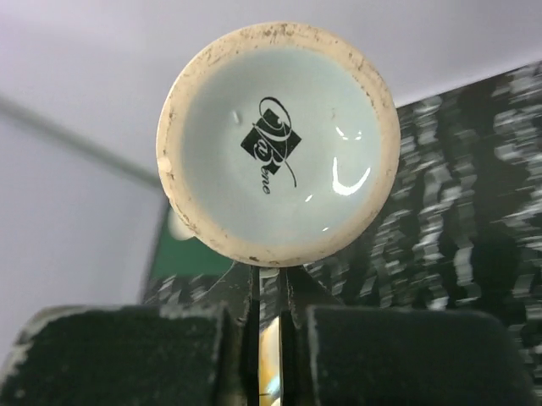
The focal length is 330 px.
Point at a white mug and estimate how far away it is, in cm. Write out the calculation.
Pixel: (277, 139)
Edge pixels: (278, 23), (278, 266)
Apparent size = 266 - 23 = 243 px
Actual size ≈ 8.3 cm
Distance from the camera = focal length · actual size / apparent size = 330 · 8.3 / 243 = 11.3 cm
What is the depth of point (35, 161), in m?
0.751
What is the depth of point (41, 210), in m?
0.745
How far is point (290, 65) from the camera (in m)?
0.116
